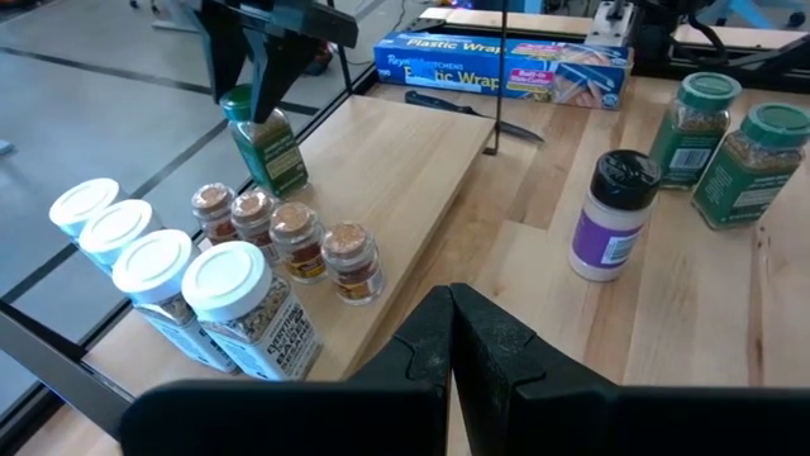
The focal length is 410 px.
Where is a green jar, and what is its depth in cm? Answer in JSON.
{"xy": [266, 139], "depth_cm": 34.8}
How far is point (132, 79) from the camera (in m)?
2.784
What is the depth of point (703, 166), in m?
0.395
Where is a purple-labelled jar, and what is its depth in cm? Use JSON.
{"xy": [616, 208], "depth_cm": 29.9}
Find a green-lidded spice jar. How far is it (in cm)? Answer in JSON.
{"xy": [761, 156], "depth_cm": 32.6}
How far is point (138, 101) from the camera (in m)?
2.547
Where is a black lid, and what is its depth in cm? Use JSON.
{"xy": [625, 179], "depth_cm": 28.8}
